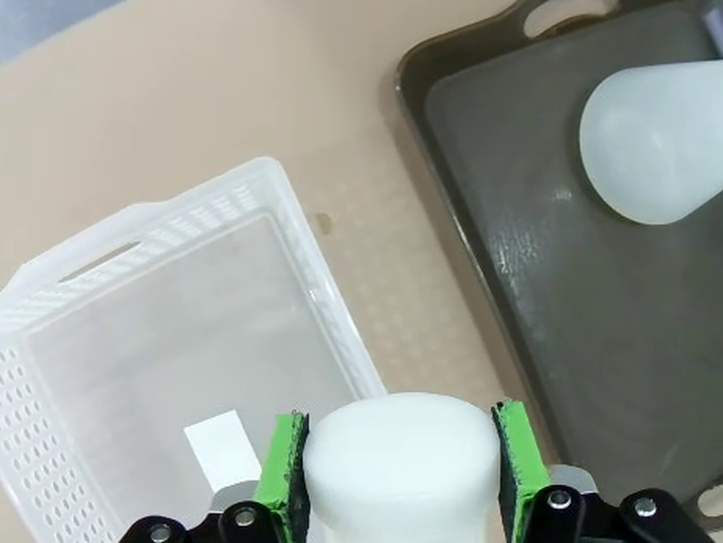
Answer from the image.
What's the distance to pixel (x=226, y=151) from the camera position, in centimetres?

33.5 centimetres

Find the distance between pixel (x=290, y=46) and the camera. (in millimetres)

337 millimetres

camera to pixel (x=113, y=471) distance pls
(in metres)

0.328 metres

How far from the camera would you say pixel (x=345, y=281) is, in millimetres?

341 millimetres

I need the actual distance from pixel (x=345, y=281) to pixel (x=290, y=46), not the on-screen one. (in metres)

0.151 metres

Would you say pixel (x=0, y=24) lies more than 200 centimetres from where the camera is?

no

